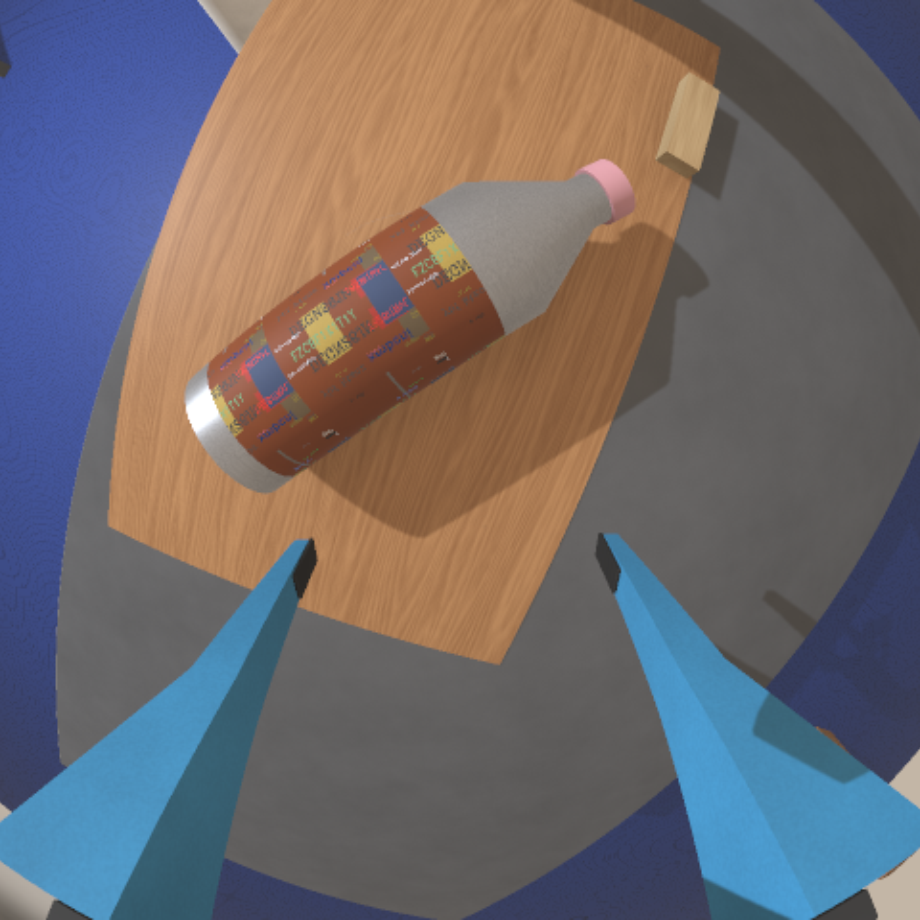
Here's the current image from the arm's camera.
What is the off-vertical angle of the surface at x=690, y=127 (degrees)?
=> around 90 deg
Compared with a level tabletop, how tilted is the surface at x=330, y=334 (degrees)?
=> around 7 deg
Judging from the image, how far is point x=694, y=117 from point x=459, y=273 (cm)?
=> around 18.9 cm
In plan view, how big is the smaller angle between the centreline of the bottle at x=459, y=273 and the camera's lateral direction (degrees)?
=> around 33 deg
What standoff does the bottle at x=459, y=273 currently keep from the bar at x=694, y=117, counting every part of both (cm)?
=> around 5.4 cm
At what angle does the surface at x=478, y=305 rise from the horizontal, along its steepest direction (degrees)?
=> around 31 deg
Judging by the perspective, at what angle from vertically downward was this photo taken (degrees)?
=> around 14 deg
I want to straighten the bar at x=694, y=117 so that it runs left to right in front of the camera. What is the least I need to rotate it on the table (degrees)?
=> around 69 deg
